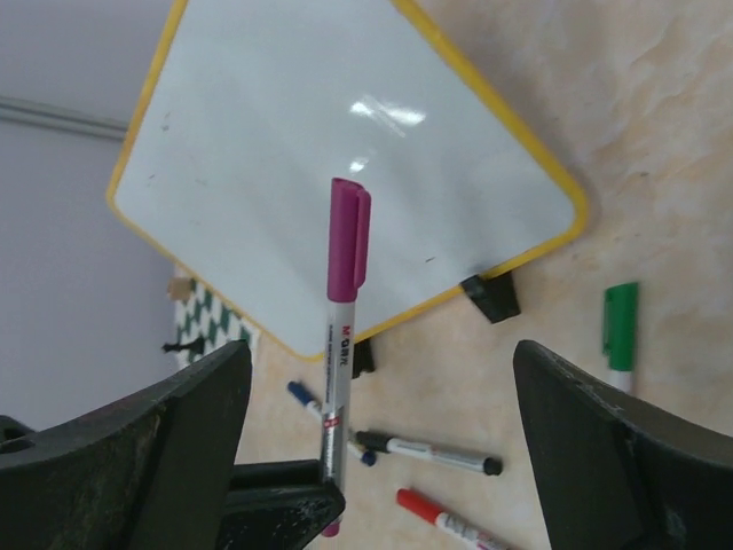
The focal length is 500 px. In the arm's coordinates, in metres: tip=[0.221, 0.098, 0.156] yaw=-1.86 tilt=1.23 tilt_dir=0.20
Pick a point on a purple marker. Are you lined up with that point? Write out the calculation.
Purple marker: pixel (351, 197)
Where the gripper would land, going straight down: (618, 342)
Gap right in the image ≈ -0.012 m
Gap up in the image ≈ 0.048 m
Image right, in the arm's axes = (cos(yaw), sin(yaw)) = (cos(-1.86), sin(-1.86)) = (-0.285, -0.958)
Image up, in the arm's axes = (-sin(yaw), cos(yaw)) = (0.958, -0.285)
Move = gap right * image right + gap up * image up = -0.012 * (-0.285, -0.958) + 0.048 * (0.958, -0.285) = (0.049, -0.002) m
New position = tip + move = (0.221, 0.098) + (0.049, -0.002) = (0.270, 0.096) m
Distance to move = sqrt(0.049^2 + (-0.002)^2) = 0.049 m
Lined up (within 0.02 m)? 0.049 >= 0.02, so no
